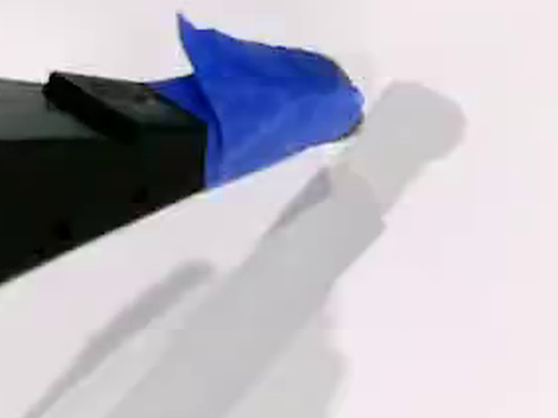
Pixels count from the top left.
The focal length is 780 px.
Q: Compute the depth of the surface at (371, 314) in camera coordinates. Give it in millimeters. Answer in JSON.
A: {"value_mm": 128}
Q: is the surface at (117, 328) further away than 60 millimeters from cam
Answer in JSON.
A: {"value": true}
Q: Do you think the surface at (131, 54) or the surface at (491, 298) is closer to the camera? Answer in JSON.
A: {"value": "surface at (491, 298)"}
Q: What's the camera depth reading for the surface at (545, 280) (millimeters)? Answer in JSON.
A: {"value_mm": 118}
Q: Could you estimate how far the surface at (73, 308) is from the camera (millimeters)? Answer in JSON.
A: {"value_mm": 155}
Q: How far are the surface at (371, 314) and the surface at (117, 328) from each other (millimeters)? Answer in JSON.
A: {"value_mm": 49}
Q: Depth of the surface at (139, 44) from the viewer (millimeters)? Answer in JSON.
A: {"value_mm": 180}
